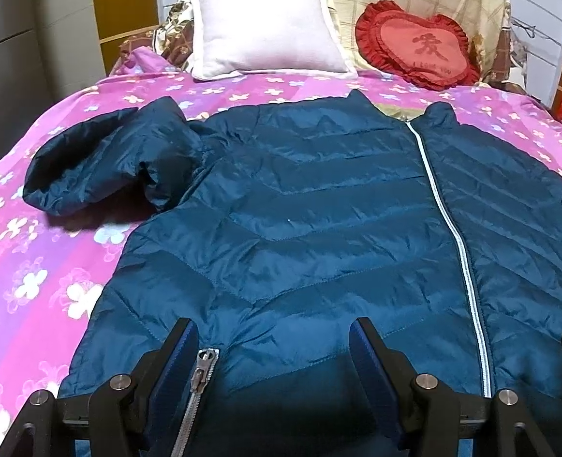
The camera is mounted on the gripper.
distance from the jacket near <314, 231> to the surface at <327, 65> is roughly 63.1cm
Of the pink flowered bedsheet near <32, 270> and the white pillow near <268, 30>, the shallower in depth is the pink flowered bedsheet.
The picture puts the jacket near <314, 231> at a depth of 22.8cm.
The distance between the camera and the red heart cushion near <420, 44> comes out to 76.2cm.
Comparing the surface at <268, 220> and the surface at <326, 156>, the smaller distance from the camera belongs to the surface at <268, 220>.
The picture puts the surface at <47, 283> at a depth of 20.9cm.
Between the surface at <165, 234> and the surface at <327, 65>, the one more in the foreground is the surface at <165, 234>.
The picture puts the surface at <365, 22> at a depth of 79.1cm.
